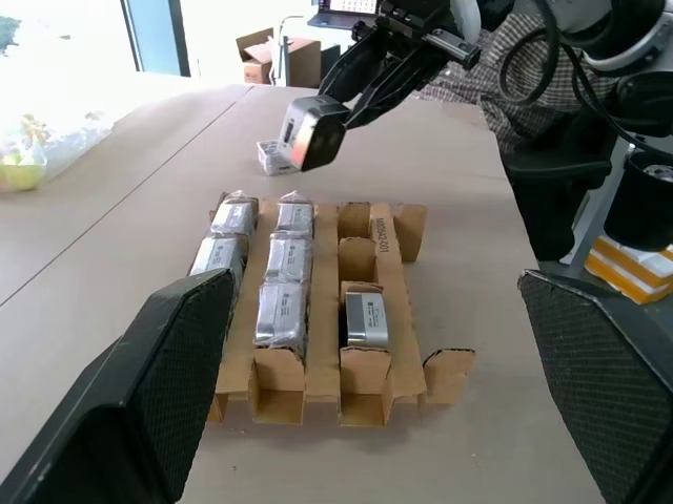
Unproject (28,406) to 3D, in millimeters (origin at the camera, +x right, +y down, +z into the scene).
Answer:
(-169, 84, 225)

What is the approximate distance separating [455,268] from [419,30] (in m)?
0.172

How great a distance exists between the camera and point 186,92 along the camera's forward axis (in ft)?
2.211

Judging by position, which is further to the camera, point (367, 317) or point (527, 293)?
point (367, 317)

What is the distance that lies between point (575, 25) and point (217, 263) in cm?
30.4

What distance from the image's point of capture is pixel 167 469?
0.065m

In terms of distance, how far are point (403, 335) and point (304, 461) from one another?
0.081 meters

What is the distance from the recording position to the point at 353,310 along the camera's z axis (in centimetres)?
22.4

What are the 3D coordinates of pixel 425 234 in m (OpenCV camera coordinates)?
(0.076, -0.017, 0.360)

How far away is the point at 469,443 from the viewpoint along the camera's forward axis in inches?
8.41

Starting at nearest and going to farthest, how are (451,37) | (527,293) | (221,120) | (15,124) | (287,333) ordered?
(527,293) → (287,333) → (451,37) → (15,124) → (221,120)

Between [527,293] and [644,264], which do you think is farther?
[644,264]

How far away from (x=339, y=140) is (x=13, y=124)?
0.342 meters

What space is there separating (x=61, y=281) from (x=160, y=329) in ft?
0.977

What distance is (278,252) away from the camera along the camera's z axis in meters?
0.262

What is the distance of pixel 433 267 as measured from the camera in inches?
12.88

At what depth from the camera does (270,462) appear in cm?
20.6

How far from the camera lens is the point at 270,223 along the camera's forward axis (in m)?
0.310

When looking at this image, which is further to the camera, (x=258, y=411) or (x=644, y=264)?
(x=644, y=264)

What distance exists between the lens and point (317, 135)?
29.3 cm

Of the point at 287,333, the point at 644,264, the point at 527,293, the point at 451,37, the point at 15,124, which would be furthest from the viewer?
the point at 644,264

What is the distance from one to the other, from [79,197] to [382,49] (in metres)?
0.316

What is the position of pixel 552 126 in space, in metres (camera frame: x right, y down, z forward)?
(0.460, -0.276, 0.882)
